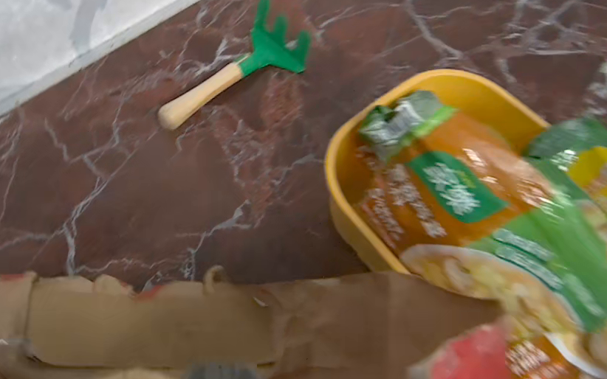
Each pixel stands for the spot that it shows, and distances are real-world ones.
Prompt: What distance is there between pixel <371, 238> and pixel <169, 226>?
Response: 163mm

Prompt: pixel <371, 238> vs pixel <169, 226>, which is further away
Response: pixel <169, 226>

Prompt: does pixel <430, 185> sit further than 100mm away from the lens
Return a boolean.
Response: true

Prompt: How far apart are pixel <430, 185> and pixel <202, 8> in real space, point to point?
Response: 339mm

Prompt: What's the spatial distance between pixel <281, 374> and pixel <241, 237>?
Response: 118mm

